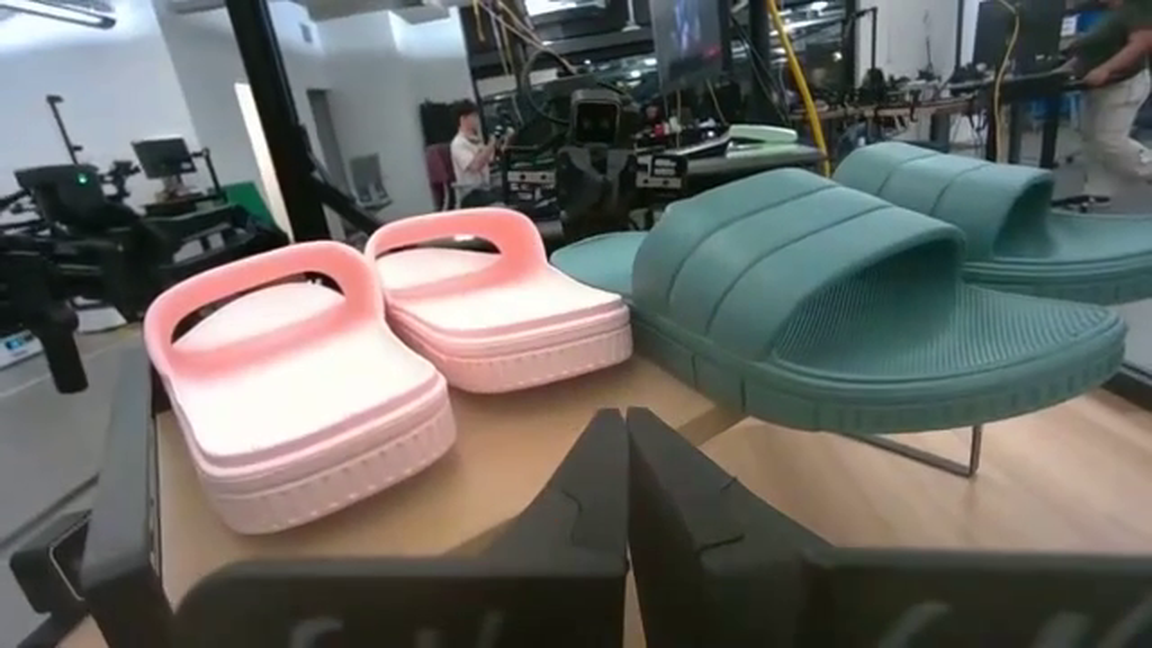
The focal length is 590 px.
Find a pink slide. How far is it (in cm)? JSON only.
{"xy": [310, 402], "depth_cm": 18.0}
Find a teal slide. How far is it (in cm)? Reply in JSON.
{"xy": [810, 314], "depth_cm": 18.3}
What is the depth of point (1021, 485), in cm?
35.7
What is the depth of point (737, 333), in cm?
18.7
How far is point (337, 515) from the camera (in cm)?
17.3
